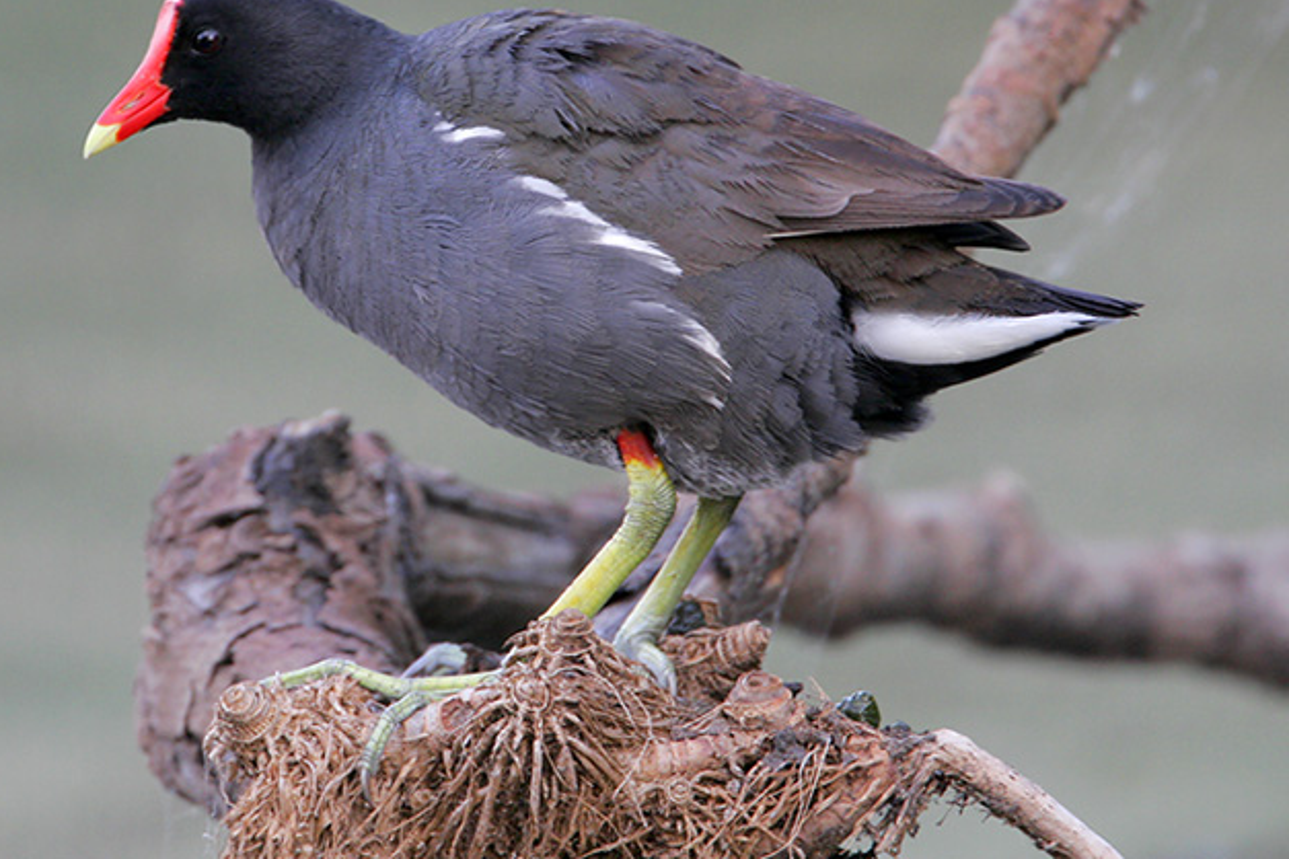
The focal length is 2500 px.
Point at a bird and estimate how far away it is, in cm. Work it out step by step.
Location: (609, 245)
Endpoints: (140, 72), (1119, 319)
Size in the image = sqrt((1119 - 140)**2 + (319 - 72)**2) = 1010 px
True size ~ 30.0 cm
Distance from the camera = focal length * true size / size in the image = 2500 * 30.0 / 1010 = 74.3 cm
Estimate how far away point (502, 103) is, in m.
0.753
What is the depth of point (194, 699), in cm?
79.7
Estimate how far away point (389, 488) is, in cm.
87.4
